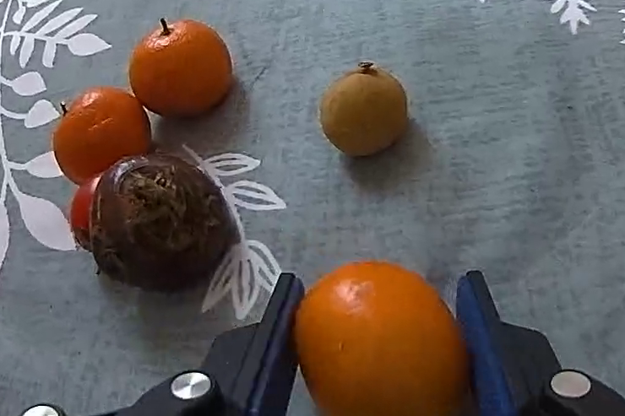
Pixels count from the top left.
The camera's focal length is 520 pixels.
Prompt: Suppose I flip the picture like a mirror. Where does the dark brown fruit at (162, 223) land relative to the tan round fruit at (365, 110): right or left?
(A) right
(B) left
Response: (A) right

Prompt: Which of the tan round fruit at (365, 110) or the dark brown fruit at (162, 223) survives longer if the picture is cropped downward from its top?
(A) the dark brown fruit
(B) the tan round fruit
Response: (A) the dark brown fruit

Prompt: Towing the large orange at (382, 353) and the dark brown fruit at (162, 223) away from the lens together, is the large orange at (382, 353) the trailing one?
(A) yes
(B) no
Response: (A) yes

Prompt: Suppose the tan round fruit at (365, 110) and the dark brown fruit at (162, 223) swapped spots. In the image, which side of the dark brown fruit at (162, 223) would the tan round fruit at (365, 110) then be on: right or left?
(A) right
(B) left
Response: (B) left

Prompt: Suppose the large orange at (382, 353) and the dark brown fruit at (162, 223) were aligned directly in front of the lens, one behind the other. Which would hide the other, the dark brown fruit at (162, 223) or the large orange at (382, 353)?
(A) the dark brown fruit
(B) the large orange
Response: (B) the large orange

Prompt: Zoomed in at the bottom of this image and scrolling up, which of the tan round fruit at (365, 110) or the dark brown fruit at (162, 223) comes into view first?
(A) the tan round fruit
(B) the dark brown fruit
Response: (B) the dark brown fruit

